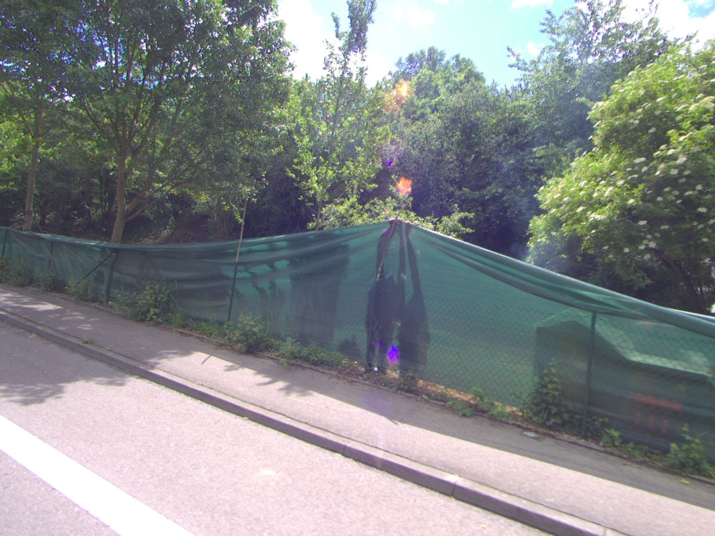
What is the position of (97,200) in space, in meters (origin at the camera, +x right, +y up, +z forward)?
(-17.93, 4.45, 31.66)

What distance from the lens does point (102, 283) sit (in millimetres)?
10119

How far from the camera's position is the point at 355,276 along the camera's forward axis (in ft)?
20.8

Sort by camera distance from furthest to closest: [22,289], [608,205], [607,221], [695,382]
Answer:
[22,289]
[608,205]
[607,221]
[695,382]

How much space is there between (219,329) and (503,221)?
1614 cm

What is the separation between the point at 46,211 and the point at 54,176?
2.61 m

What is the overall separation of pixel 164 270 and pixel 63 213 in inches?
938

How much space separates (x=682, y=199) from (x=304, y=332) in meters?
6.76

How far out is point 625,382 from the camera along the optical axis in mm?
4376

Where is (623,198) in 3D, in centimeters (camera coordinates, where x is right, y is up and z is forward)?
(480, 120, 773)

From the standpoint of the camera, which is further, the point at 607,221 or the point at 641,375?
the point at 607,221

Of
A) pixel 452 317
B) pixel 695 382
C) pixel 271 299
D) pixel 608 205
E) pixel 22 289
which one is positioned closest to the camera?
pixel 695 382

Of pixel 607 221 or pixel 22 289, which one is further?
pixel 22 289

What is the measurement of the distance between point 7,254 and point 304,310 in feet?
34.6

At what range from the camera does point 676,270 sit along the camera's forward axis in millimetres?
10499

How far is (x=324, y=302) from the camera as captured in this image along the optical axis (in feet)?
21.6

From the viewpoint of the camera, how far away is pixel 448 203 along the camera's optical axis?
19.2 metres

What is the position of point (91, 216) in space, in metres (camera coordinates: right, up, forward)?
(-17.93, 3.30, 30.99)

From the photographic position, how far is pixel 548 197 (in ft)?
30.8

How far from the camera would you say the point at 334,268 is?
21.5ft

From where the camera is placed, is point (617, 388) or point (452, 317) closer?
point (617, 388)

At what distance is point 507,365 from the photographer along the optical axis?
492cm

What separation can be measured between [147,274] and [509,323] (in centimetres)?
717
